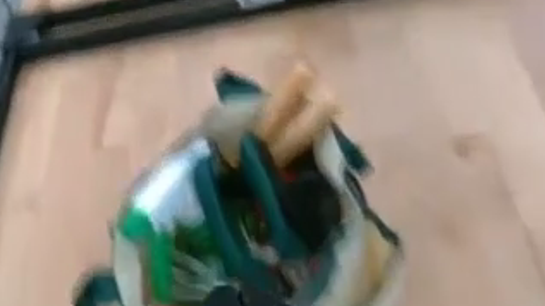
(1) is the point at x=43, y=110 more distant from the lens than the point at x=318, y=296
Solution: yes
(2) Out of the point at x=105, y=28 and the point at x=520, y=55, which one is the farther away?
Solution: The point at x=105, y=28 is farther.
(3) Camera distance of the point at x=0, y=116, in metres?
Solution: Its depth is about 0.596 meters.
